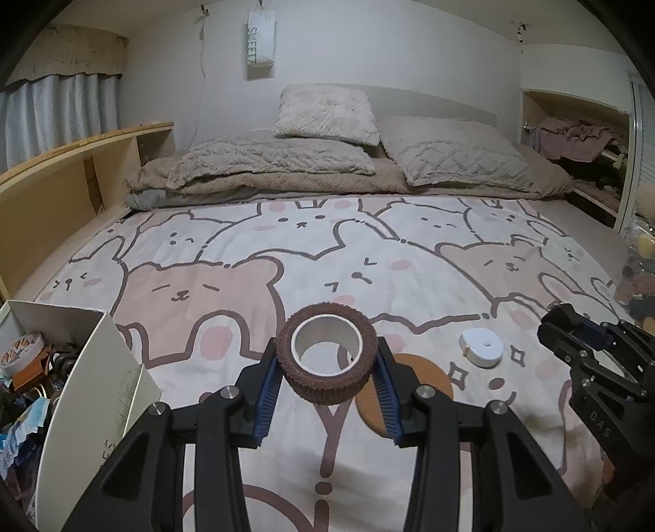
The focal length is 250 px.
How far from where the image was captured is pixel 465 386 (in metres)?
0.215

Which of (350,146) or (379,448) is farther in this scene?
(350,146)

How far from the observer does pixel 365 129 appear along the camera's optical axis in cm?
79.2

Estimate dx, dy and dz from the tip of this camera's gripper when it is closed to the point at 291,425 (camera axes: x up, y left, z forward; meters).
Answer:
(-0.096, 0.030, 0.068)

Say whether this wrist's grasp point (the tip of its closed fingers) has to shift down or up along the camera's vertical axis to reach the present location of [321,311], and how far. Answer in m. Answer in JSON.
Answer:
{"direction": "up", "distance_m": 0.021}

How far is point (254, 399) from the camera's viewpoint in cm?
7.2

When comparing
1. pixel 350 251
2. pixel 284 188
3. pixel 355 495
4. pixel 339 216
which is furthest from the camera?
pixel 284 188

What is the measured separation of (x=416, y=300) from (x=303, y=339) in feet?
0.876

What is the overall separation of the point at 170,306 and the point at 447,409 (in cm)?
38.4

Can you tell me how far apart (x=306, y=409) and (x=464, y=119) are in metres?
1.333

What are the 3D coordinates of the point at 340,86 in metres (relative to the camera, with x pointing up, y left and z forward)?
(0.876, -0.070, 0.883)

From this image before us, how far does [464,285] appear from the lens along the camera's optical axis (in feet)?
1.176

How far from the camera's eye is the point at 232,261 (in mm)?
439

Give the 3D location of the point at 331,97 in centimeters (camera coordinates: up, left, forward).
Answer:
(69.5, -2.5, 76.8)

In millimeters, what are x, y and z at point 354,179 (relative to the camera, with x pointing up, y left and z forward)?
(311, -89, 727)

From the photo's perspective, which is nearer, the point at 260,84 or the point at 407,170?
the point at 407,170

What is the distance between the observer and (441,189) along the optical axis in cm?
75.6

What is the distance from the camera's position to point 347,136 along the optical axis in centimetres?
79.2

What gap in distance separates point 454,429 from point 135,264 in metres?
0.565

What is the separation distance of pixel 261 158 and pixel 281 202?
17.6 centimetres

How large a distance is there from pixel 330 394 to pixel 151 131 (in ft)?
3.767

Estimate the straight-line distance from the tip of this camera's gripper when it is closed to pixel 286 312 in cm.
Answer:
20.6

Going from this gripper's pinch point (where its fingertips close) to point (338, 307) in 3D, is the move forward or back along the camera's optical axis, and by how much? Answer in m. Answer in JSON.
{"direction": "back", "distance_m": 0.019}

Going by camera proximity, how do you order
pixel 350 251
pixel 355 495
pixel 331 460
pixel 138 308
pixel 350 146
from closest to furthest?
pixel 355 495 < pixel 331 460 < pixel 138 308 < pixel 350 251 < pixel 350 146

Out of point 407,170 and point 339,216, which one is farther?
point 407,170

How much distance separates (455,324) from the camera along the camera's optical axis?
0.960ft

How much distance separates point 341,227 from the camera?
527 millimetres
